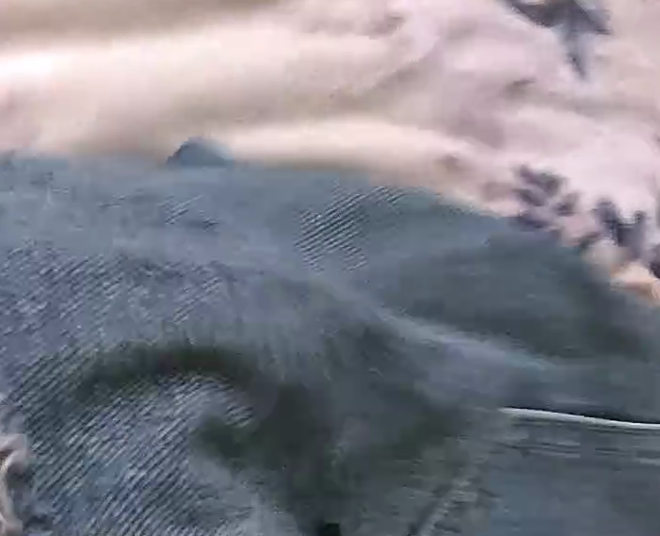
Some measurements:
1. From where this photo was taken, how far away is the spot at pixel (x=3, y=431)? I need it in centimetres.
Roughly 8.5 centimetres.
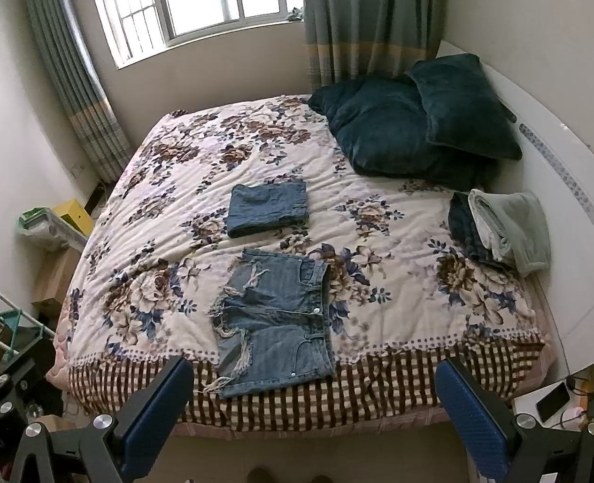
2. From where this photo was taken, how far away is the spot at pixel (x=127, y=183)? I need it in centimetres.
Roughly 139.2 centimetres.
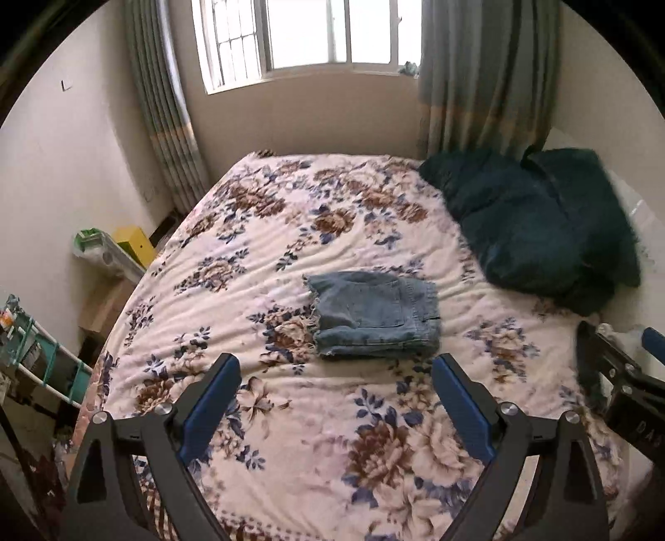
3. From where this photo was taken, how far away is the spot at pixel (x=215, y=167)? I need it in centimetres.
Roughly 174.2 centimetres.
